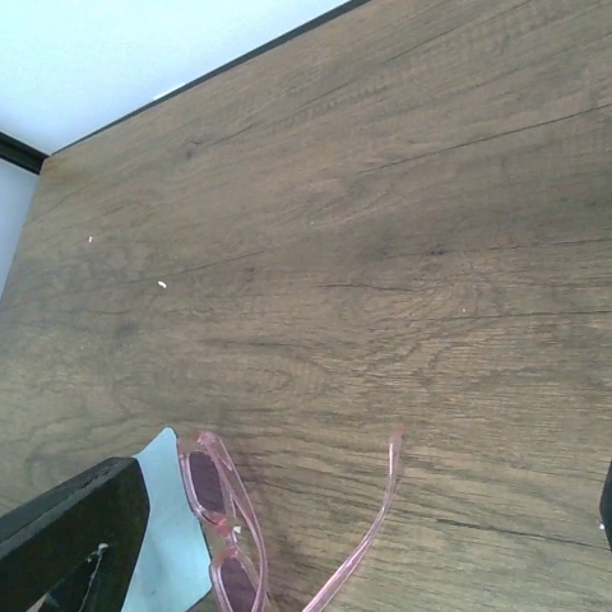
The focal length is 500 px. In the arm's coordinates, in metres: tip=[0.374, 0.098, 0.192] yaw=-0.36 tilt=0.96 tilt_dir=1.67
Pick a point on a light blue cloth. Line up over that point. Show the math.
Light blue cloth: pixel (171, 579)
Where the gripper would land: (574, 498)
Error right in the picture ≈ -0.290 m
Error up in the picture ≈ -0.055 m
Picture right, in the arm's axes = (cos(yaw), sin(yaw)) = (cos(-0.36), sin(-0.36)) = (0.936, -0.352)
Picture up, in the arm's axes = (-sin(yaw), cos(yaw)) = (0.352, 0.936)
Move = error right * picture right + error up * picture up = -0.290 * (0.936, -0.352) + (-0.055) * (0.352, 0.936) = (-0.291, 0.051) m
New position = tip + move = (0.374, 0.098) + (-0.291, 0.051) = (0.083, 0.149) m
Length of the move = sqrt((-0.291)^2 + 0.051^2) = 0.295 m
Lined up before moving (within 0.02 m)? 0.295 >= 0.02, so no
